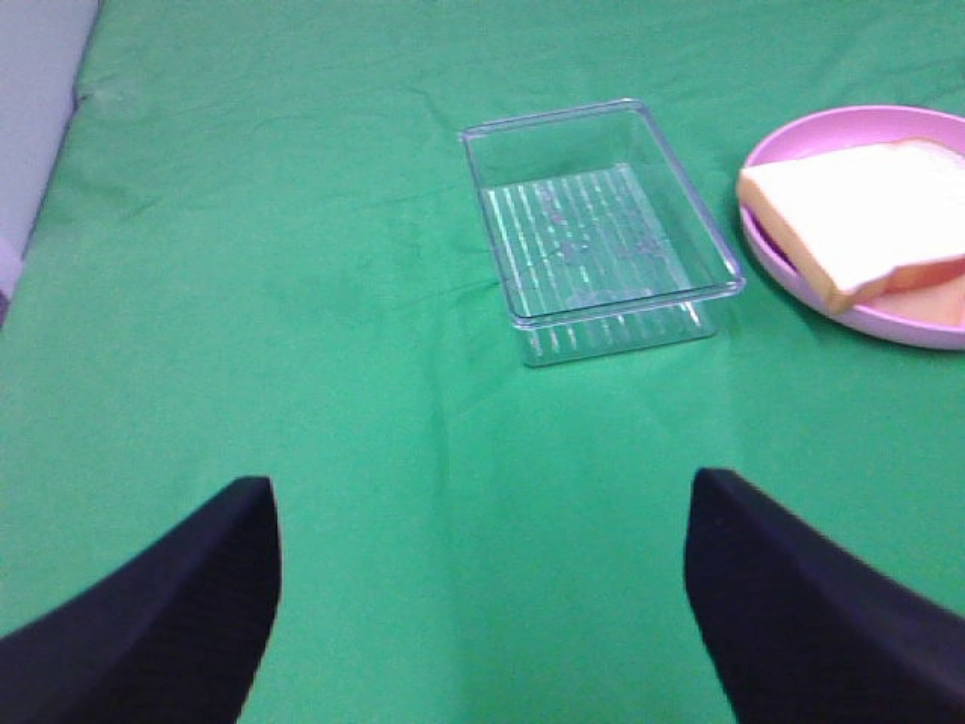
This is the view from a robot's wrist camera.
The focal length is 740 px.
Operator: Are my fingertips within 940mm of the green cloth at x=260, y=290?
[A] No
[B] Yes
Robot: B
